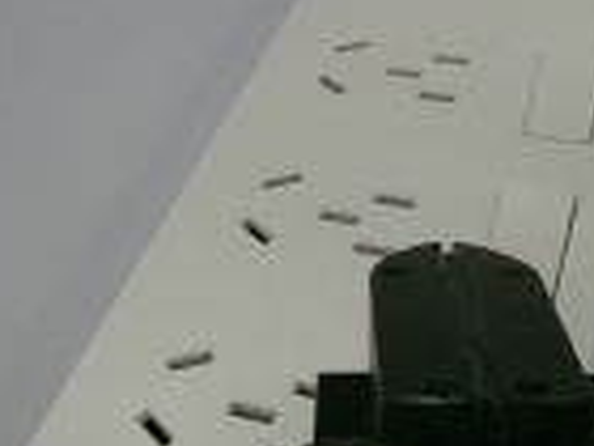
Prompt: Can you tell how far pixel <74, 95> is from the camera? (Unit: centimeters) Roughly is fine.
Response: approx. 26 cm

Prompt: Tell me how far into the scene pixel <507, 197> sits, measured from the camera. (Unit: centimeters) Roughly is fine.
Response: approx. 17 cm

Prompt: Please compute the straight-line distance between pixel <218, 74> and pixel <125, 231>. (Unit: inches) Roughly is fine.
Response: approx. 2 in

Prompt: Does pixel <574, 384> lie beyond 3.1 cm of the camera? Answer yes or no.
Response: yes

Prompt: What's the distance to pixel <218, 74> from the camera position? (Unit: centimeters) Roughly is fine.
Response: approx. 25 cm

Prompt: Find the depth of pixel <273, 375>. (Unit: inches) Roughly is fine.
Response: approx. 6 in

